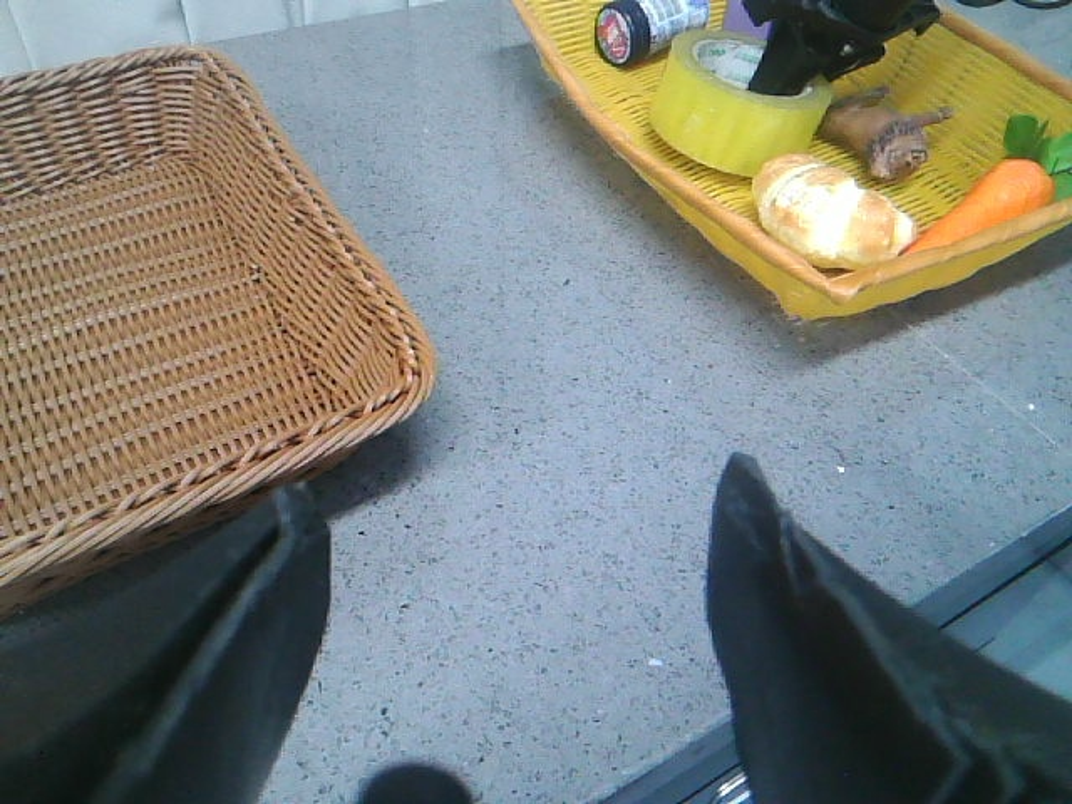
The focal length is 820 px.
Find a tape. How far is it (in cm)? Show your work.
Location: (727, 126)
Opposite edges: (665, 68), (810, 141)
Size in the image = √((810 - 665)² + (141 - 68)²) = 162 px
Physical size ≈ 10.5 cm
Distance = focal length × physical size / size in the image = 820 × 10.5 / 162 = 53.1 cm
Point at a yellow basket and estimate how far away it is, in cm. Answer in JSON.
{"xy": [962, 67], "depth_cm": 57.8}
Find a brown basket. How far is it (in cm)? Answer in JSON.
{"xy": [206, 339], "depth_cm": 41.2}
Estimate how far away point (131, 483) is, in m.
0.35
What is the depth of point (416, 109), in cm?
60.8
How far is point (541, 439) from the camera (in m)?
0.40
